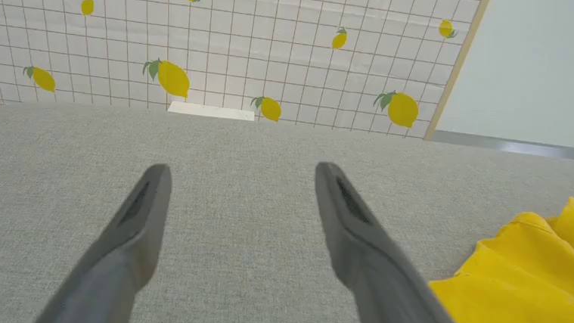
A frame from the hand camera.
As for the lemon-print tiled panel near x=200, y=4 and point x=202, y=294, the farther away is the lemon-print tiled panel near x=200, y=4.
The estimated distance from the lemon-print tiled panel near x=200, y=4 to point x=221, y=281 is 738 mm.
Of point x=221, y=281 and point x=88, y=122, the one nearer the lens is point x=221, y=281.
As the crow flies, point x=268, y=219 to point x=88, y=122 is 232 mm.
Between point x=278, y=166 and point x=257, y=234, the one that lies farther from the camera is point x=278, y=166.
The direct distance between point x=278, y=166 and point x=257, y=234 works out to 97 mm.
